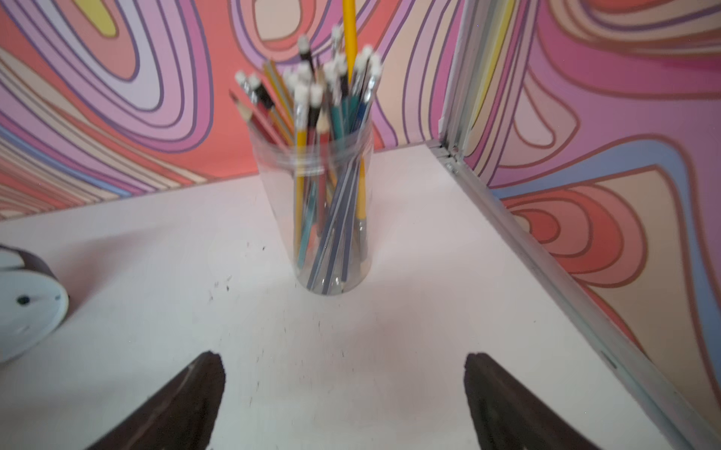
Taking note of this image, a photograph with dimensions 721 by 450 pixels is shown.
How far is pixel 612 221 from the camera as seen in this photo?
24.0cm

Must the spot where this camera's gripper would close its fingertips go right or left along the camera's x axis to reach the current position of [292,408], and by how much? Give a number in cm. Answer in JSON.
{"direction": "left", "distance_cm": 4.3}

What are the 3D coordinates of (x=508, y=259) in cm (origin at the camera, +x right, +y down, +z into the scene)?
(17.0, 3.5, 26.7)

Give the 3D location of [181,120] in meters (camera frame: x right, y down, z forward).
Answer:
(-0.238, -0.138, 0.360)

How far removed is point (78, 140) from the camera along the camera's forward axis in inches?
13.72

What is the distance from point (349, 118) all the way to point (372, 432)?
0.200 m

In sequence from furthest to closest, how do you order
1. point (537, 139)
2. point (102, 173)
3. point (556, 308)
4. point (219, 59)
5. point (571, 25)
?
point (102, 173) → point (219, 59) → point (537, 139) → point (571, 25) → point (556, 308)

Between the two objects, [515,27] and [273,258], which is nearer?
[273,258]

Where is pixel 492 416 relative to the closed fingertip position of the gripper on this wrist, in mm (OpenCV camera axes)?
(46, 6, -15)

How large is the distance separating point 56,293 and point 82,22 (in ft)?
0.904

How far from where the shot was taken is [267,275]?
0.271 meters

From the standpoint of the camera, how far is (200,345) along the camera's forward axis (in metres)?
0.226

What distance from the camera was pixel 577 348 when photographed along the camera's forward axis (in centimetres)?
20.7

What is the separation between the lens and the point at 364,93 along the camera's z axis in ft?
0.495

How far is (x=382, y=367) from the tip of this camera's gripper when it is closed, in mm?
127

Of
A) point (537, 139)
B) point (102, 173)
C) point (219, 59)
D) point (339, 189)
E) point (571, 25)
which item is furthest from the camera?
point (102, 173)

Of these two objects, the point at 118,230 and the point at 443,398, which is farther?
the point at 118,230

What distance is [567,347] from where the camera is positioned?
0.682 ft

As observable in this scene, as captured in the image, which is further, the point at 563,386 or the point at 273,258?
the point at 273,258

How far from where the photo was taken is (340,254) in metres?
0.217

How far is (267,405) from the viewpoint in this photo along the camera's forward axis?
0.632 ft

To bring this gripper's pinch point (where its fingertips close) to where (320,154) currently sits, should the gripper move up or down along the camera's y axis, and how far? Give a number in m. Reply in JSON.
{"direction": "up", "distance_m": 0.089}

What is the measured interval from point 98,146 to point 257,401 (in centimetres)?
40.0

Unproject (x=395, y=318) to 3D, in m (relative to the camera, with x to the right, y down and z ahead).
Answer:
(0.044, 0.081, 0.232)

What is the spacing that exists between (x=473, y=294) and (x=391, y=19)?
0.340 m

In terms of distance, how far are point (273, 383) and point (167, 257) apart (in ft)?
0.644

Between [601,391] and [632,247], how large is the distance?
0.416ft
